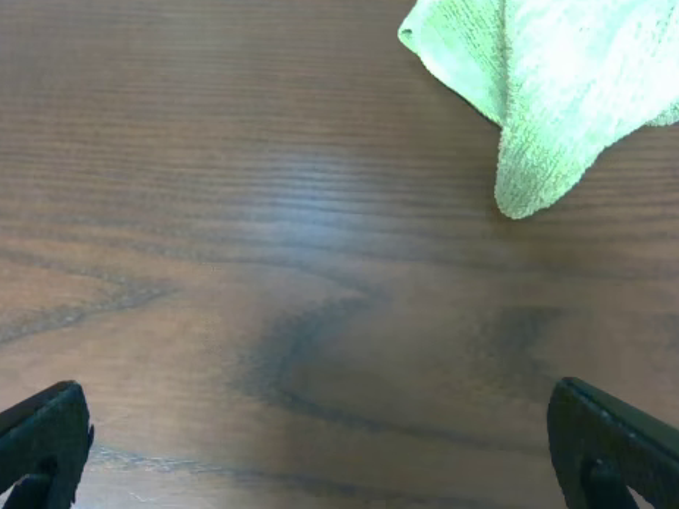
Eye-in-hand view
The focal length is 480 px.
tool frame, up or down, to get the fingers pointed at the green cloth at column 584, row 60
up

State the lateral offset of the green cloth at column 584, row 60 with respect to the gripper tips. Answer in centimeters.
10.5 centimeters to the right

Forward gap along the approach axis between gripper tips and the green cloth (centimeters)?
12.4 centimeters

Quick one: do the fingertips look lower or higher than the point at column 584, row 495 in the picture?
higher

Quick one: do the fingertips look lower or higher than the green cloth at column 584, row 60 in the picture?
lower

